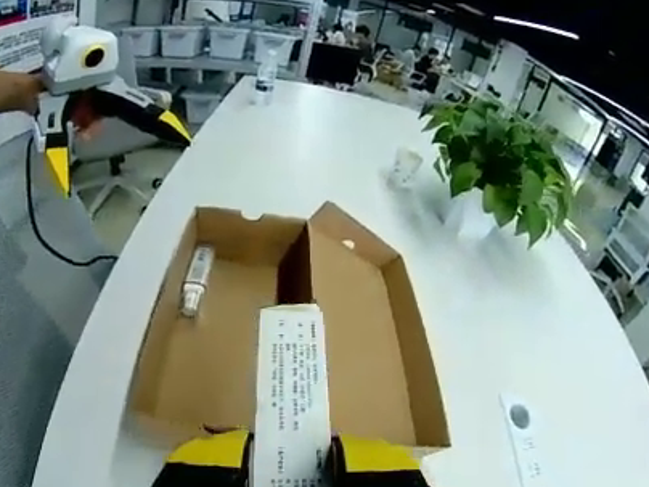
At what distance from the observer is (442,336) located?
18.96 inches

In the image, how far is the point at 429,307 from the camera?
524 millimetres

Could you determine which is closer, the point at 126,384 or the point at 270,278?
the point at 126,384

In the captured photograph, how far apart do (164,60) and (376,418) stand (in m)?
2.428

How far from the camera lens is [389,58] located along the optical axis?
5.321m

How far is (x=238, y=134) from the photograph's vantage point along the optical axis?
878mm

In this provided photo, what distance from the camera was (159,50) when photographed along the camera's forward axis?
197.1cm

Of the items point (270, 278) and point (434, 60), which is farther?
point (434, 60)

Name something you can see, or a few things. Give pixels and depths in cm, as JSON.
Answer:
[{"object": "open brown cardboard shoe box", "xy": [365, 344], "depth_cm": 37.2}, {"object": "big white table", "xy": [535, 328], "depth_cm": 55.8}, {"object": "small white paper box", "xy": [293, 479], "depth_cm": 8.9}]

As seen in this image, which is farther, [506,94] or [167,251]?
[506,94]

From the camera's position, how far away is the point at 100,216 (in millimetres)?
1571

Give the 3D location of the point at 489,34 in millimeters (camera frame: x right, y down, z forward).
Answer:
(3310, -4168, 5210)

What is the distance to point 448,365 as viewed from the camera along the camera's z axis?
440mm

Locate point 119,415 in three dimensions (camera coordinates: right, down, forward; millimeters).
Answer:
(-209, 174, 270)

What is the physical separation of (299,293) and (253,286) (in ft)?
0.280

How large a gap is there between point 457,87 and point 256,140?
5720 mm

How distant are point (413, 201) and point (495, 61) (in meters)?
6.545

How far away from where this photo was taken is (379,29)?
5461mm
